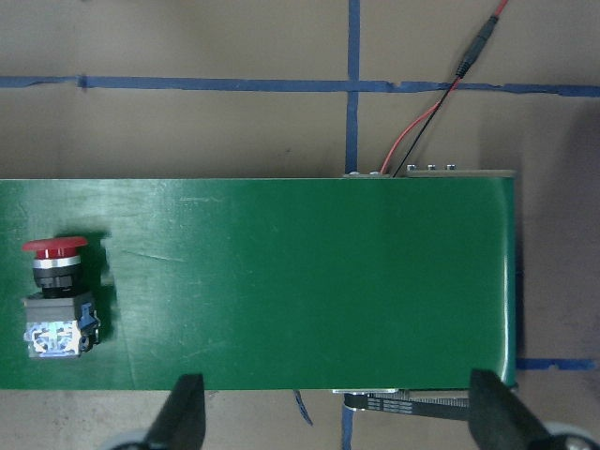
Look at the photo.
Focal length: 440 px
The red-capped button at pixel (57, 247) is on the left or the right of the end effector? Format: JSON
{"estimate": "left"}
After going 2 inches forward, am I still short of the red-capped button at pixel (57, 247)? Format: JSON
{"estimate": true}
